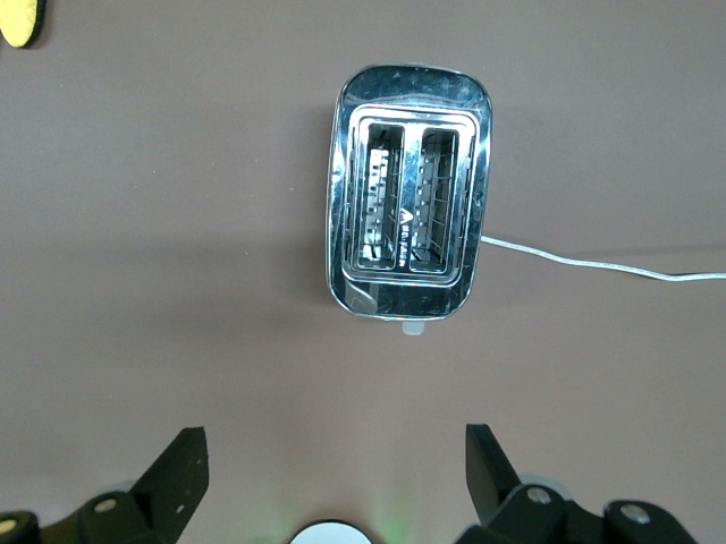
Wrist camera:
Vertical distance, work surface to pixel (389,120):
178 mm
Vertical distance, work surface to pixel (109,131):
0 mm
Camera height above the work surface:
610 mm
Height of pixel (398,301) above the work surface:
177 mm
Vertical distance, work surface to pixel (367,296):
177 mm
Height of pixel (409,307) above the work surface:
177 mm
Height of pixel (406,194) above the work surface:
177 mm
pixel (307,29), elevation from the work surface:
0 mm
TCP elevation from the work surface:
462 mm
